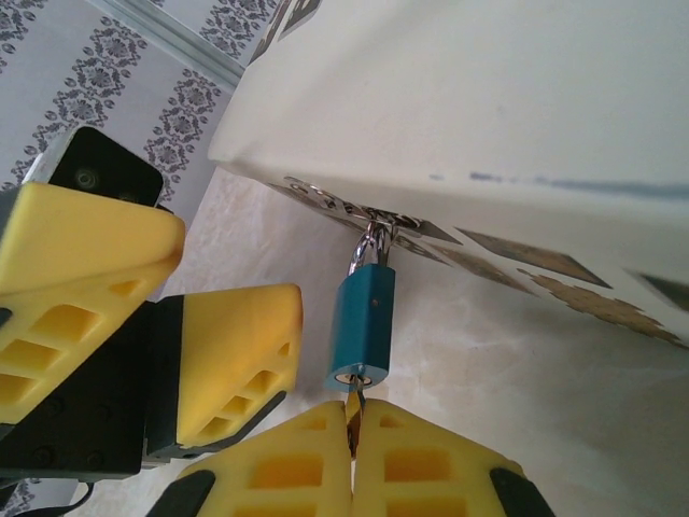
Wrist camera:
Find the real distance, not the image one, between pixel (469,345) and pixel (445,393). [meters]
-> 0.018 m
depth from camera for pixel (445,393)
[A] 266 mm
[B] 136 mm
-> [B]
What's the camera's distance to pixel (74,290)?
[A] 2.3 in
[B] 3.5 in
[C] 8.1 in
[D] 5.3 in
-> [B]
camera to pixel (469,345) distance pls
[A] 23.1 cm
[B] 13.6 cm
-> [B]
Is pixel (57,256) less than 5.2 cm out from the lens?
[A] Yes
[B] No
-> [B]
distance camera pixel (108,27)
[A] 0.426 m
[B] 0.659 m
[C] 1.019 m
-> [B]
